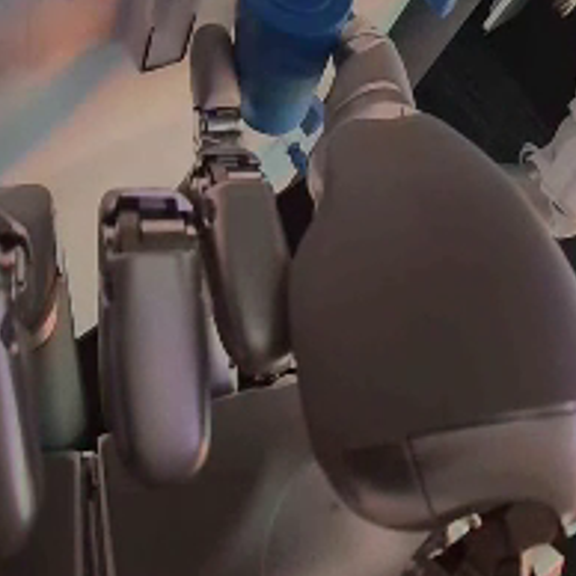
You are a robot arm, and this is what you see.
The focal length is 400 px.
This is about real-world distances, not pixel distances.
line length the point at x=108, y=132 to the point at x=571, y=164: 13 in
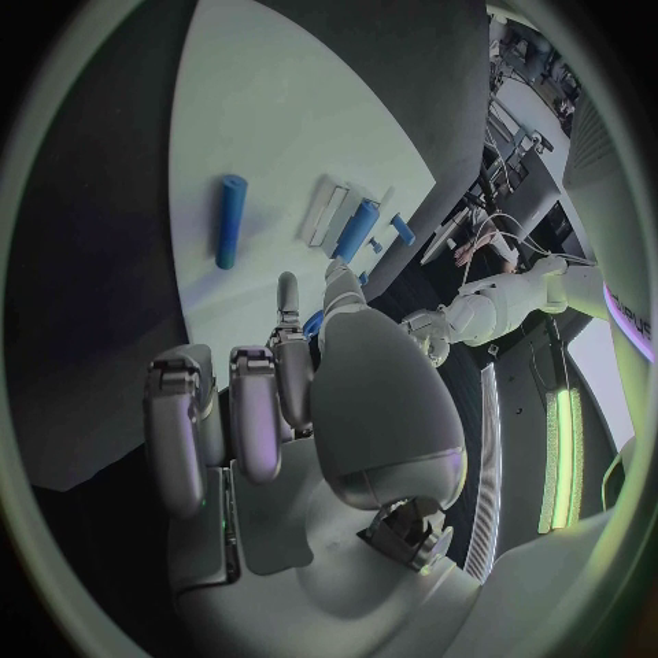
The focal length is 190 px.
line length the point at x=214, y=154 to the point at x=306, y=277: 7 in
